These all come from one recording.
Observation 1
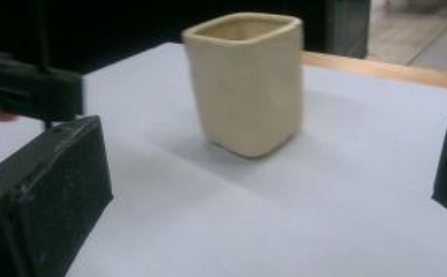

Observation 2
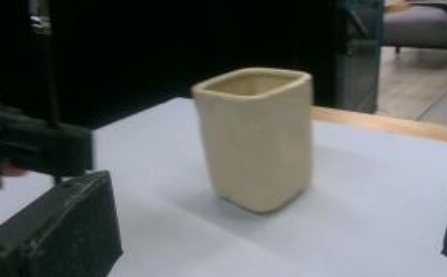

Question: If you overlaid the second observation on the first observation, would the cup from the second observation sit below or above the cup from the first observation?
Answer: below

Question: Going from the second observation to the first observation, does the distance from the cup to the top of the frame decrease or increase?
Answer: decrease

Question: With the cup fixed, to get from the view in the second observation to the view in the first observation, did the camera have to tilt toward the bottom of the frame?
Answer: yes

